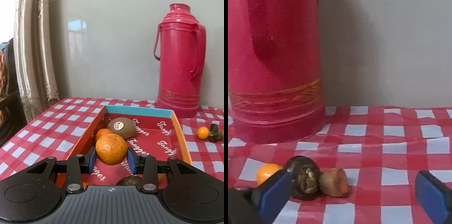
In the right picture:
Am I right that the brown fruit at <335, 183> is wider than 0.048 m?

no

how far away is the dark fruit at <305, 181> from the camera in this shot

approximately 0.266 m

The brown fruit at <335, 183> — depth?

approximately 0.269 m

